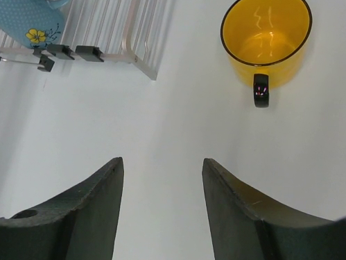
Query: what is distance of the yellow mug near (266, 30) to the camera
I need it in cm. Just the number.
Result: 34
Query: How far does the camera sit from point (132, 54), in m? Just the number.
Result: 0.34
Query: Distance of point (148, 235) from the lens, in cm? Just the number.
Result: 36
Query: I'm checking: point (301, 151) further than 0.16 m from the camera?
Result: Yes
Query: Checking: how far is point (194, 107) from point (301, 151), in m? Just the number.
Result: 0.14
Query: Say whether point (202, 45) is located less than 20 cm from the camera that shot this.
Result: No
